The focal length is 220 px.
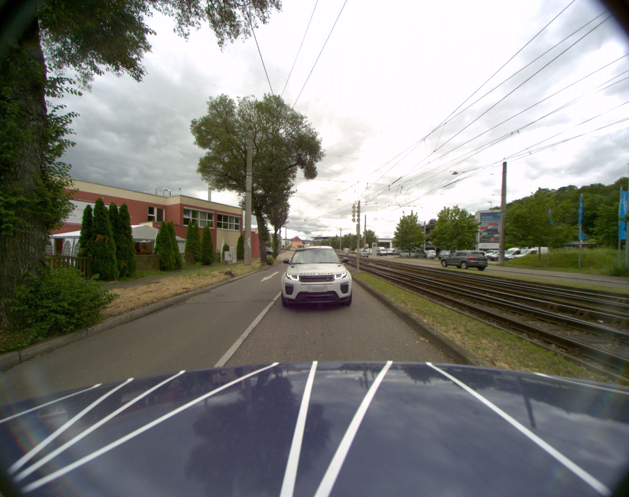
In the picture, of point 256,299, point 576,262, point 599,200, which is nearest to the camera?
point 256,299

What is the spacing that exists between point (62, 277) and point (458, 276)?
55.5ft

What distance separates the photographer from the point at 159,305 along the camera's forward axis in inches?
253

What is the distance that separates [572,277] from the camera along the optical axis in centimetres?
1536

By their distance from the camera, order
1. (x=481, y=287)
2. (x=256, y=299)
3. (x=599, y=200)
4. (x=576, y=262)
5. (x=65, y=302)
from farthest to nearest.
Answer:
(x=599, y=200) > (x=576, y=262) > (x=481, y=287) > (x=256, y=299) > (x=65, y=302)

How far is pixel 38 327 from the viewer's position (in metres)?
3.64

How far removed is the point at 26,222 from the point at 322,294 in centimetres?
529

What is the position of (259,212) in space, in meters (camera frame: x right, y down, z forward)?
(-5.19, -3.53, 20.38)

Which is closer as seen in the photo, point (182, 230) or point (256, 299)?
point (256, 299)

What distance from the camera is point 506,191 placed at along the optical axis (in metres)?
23.7

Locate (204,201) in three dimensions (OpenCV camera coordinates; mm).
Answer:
(-12825, -5692, 25455)

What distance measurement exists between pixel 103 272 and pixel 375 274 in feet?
44.6

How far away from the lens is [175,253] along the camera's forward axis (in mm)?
14177

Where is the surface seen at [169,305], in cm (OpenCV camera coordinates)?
(-433, 162, 656)

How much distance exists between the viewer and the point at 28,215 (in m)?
3.63

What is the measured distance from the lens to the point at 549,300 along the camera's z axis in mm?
7797

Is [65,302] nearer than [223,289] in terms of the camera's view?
Yes

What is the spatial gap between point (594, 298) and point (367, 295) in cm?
792

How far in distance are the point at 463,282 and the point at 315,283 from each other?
393 inches

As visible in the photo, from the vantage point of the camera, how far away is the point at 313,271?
6001mm

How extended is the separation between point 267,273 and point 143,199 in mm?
16511

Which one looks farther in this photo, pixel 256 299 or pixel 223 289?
pixel 223 289

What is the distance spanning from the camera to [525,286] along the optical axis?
10.7m
